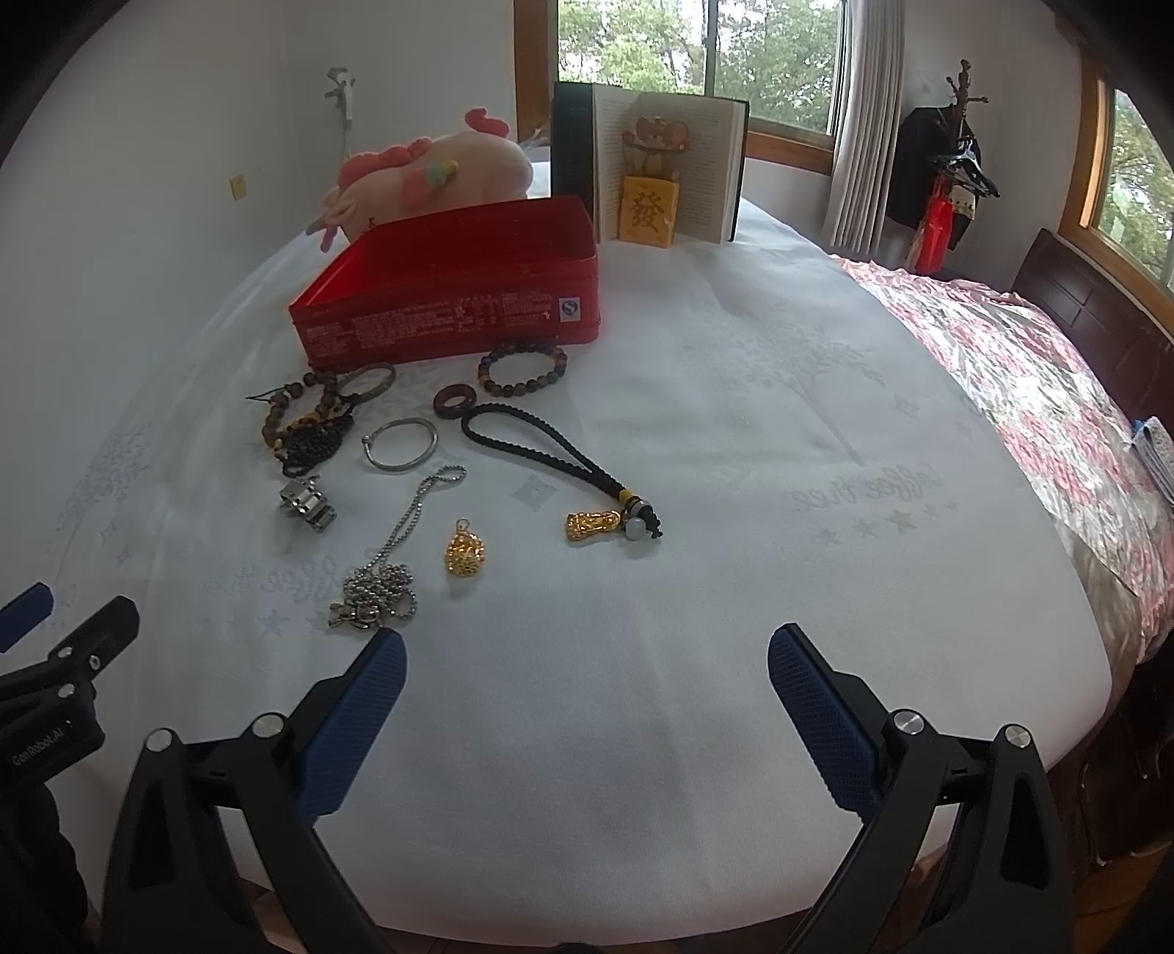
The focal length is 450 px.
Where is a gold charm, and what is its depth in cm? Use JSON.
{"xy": [580, 525], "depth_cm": 21.3}
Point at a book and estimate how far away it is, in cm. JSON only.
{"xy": [593, 117], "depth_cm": 35.8}
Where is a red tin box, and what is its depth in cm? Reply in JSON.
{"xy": [503, 273], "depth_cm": 27.6}
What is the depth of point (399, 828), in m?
0.126
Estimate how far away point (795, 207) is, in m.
1.653
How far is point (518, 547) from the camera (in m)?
0.210
